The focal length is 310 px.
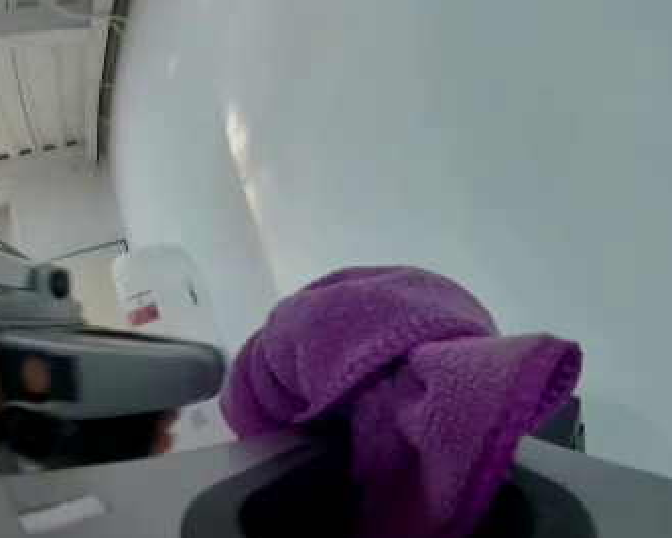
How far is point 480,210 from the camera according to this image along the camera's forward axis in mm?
273

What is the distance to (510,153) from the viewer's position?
0.770ft

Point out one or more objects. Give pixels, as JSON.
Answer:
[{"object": "cloth", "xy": [392, 374]}]

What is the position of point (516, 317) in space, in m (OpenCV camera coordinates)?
(0.179, 0.050, 0.269)

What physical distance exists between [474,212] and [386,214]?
114mm

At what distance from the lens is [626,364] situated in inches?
7.54

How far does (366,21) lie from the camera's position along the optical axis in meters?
0.307

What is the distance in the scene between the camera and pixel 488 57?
223mm

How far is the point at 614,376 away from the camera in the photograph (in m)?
0.202

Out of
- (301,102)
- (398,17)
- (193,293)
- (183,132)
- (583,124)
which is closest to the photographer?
(583,124)

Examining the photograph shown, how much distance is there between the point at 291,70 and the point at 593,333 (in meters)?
0.517

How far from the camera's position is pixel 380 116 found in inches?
13.06

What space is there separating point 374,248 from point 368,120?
0.159m

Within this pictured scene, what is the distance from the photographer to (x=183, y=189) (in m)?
0.918

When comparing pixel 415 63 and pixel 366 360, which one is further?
pixel 415 63

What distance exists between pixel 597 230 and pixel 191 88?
901mm

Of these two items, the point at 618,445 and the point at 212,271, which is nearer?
the point at 618,445

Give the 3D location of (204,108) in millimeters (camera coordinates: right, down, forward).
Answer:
(-325, -373, 683)
